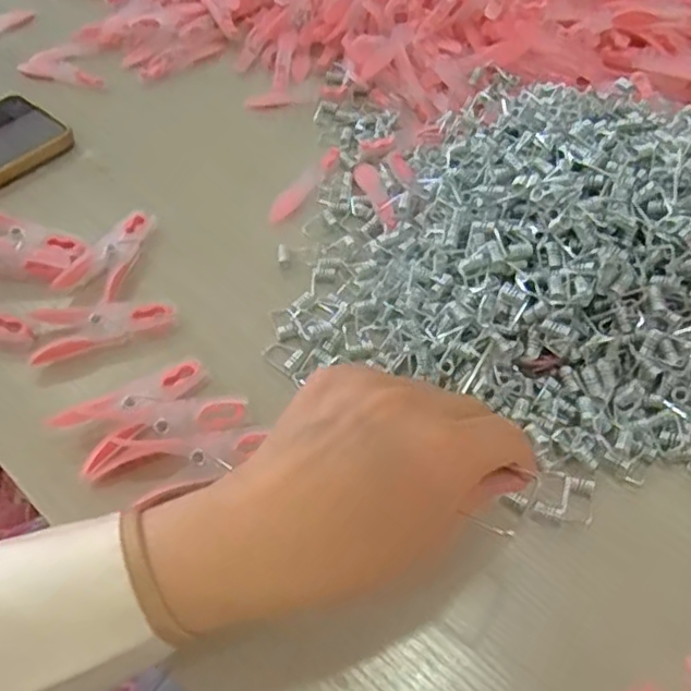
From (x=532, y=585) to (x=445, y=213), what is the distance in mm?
207

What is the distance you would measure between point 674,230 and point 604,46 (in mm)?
230

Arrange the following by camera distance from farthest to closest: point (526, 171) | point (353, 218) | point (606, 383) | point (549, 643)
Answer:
point (353, 218) > point (526, 171) > point (606, 383) > point (549, 643)

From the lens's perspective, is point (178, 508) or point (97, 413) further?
point (97, 413)

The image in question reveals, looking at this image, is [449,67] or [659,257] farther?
[449,67]

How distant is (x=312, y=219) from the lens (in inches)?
17.85

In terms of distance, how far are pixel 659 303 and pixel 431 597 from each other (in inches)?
7.20

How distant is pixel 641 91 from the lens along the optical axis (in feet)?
1.519

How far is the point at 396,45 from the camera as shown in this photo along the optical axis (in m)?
0.540

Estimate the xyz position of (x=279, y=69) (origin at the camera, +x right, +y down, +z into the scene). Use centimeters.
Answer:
(-5.1, -21.4, 55.2)

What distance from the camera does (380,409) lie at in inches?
9.94

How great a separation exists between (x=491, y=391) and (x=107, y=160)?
320mm

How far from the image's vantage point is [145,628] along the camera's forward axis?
0.787ft

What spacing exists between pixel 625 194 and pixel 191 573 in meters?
0.281

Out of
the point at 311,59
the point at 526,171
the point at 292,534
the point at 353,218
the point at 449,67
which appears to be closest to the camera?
the point at 292,534

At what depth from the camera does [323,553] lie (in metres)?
0.248

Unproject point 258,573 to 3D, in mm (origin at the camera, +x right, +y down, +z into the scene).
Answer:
(-30, 79, 247)

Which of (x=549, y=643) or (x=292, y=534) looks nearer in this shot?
(x=292, y=534)

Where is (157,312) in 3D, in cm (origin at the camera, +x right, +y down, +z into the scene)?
(-10.4, -1.8, 39.6)

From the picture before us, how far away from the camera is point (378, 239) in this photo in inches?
16.83

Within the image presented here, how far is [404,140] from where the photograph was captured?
0.479m

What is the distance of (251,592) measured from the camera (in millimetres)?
248

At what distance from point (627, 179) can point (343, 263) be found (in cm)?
16.2
